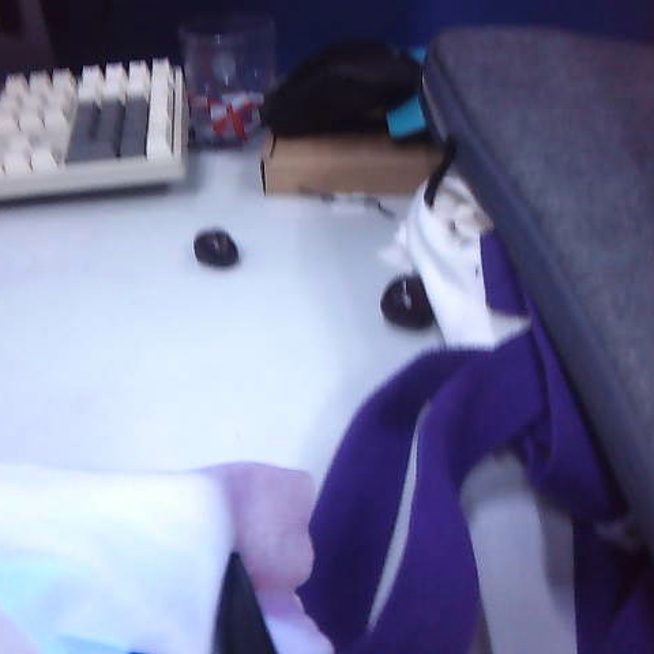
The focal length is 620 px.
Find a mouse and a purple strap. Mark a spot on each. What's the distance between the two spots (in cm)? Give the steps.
Mouse: pixel (215, 248), depth: about 38.7 cm
Purple strap: pixel (503, 398), depth: about 24.3 cm
Gap in the image plane: about 14.7 cm
Depth gap = 38.7 - 24.3 = 14.4 cm
Total distance = sqrt(gap in the image plane^2 + depth gap^2) = sqrt(14.7^2 + 14.4^2) = 20.6 cm
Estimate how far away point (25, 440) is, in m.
0.286
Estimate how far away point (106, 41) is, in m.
0.576
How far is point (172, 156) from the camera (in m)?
0.445
